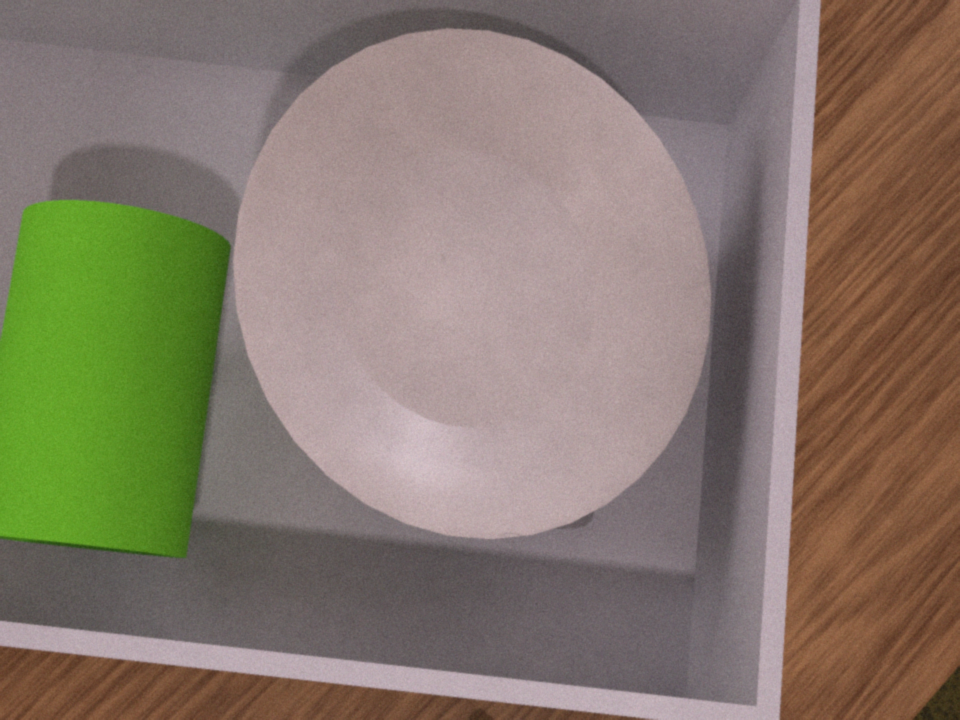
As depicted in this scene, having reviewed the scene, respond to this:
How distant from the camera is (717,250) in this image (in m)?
0.58

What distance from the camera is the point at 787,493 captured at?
436mm

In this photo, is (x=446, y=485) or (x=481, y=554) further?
(x=481, y=554)

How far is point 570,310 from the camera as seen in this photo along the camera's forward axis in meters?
0.48

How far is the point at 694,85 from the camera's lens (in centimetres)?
55.5

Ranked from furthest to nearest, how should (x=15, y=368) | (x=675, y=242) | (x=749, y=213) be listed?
(x=749, y=213), (x=675, y=242), (x=15, y=368)

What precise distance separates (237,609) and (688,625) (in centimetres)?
18.1

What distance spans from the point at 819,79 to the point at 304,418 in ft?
1.01

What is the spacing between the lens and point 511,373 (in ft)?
1.52

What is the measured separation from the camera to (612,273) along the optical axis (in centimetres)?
48.1

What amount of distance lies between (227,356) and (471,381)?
0.14m

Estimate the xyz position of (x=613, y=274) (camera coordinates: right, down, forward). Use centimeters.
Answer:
(4.8, -3.1, 48.1)

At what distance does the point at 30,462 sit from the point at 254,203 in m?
0.11

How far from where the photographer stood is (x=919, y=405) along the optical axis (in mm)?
568

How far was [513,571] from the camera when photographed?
1.782 ft

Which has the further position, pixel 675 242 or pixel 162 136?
pixel 162 136

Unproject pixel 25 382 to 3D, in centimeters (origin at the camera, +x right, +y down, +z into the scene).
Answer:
(-15.0, 0.7, 44.5)
